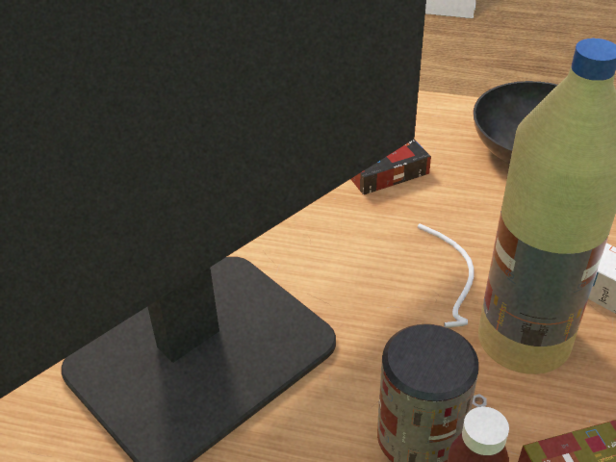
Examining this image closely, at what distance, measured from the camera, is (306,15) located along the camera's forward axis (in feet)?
2.03

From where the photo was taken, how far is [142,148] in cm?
57.1

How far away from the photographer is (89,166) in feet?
1.79

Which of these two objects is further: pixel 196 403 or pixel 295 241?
pixel 295 241

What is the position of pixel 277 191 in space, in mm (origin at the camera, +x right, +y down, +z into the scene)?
(-27, -35, 705)

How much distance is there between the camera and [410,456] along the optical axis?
25.49 inches

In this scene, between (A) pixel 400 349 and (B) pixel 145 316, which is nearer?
(A) pixel 400 349

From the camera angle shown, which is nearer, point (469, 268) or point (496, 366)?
point (496, 366)

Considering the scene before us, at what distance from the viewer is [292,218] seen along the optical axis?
90.0cm

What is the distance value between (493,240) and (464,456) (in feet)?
1.17

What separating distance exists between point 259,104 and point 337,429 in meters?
0.29

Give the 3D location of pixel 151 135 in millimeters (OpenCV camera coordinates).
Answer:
(-111, -68, 570)

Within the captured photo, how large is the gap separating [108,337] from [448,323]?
0.33 m

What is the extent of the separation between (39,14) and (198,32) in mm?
120

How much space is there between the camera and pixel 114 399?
28.08 inches

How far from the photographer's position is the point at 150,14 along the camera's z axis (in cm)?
51.8

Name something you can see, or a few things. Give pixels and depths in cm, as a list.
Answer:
- can [424, 393]: 59.2 cm

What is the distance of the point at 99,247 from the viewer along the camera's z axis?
0.59 metres
